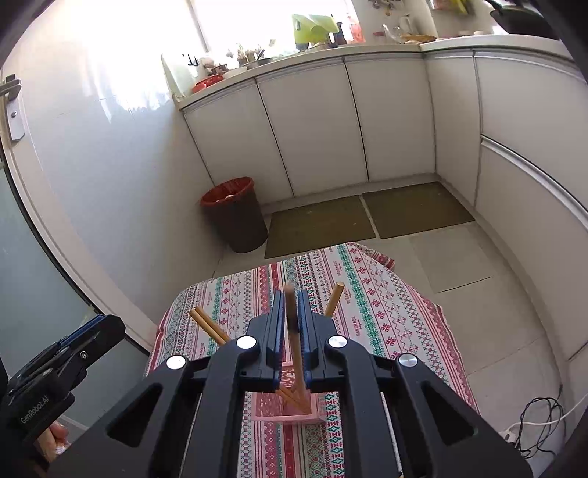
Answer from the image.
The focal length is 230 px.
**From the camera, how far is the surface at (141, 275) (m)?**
0.592 meters.

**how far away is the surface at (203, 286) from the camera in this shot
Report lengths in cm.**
56.1 centimeters.

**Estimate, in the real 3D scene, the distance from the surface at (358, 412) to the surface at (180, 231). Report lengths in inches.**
36.1 inches.

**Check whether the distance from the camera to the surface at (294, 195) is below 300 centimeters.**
Yep.

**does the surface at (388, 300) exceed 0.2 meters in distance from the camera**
Yep.

